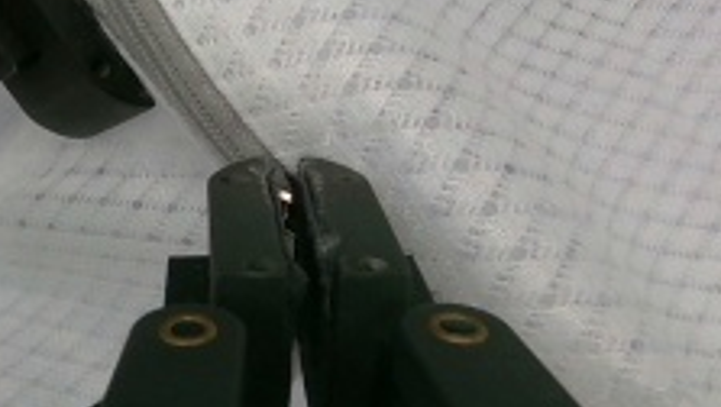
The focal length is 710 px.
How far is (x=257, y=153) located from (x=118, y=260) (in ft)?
0.145

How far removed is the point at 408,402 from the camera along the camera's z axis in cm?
6.7

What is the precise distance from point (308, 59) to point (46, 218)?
64mm

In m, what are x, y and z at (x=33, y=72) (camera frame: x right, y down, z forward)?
(-0.056, -0.023, 0.114)

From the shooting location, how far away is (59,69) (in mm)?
112

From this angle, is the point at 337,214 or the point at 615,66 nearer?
the point at 337,214

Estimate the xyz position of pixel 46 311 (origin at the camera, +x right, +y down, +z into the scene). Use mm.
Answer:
(-66, 23, 139)

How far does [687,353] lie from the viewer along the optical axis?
0.137 metres

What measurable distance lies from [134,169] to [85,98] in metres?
0.015

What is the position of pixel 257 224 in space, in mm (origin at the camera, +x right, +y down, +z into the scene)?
(-12, 2, 81)

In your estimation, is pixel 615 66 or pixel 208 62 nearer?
pixel 208 62

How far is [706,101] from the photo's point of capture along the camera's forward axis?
0.160 meters

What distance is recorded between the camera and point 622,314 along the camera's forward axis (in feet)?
0.408

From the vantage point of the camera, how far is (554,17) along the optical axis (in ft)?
0.559

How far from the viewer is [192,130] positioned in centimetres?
10.5

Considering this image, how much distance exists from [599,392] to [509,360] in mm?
54

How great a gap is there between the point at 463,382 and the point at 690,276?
0.096m

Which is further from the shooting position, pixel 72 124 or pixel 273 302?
pixel 72 124

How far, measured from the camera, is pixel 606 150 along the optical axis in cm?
15.5

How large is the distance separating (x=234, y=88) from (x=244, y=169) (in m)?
0.015

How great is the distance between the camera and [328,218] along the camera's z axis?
0.082 meters

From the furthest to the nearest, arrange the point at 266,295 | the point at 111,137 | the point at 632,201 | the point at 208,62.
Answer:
1. the point at 632,201
2. the point at 111,137
3. the point at 208,62
4. the point at 266,295

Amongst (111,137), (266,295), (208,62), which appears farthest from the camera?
(111,137)
